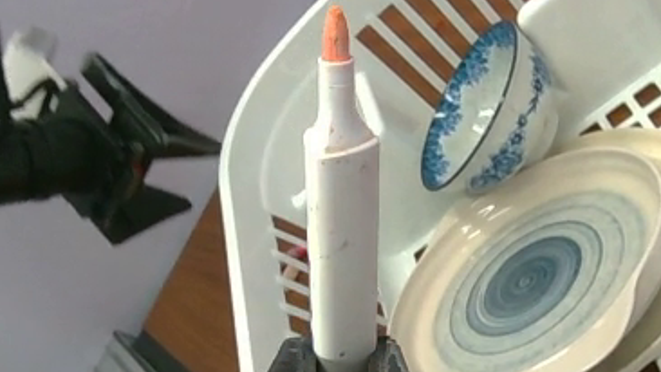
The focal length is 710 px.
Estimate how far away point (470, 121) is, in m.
0.51
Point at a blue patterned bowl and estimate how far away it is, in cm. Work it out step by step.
Location: (493, 121)
Edge pixels: (461, 189), (532, 47)
Apparent size = sqrt((532 - 461)^2 + (189 - 47)^2) = 159 px
Actual size: about 9.3 cm
Distance = focal length * actual size / apparent size = 710 * 9.3 / 159 = 41.5 cm
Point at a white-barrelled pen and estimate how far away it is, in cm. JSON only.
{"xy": [342, 148], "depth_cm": 11.1}
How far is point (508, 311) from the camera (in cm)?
40.4
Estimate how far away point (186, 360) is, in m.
0.75
